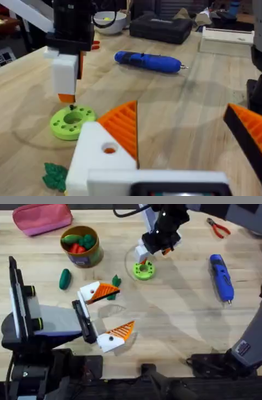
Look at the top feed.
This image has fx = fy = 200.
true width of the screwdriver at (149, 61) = 4.6 cm
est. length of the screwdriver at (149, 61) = 22.9 cm
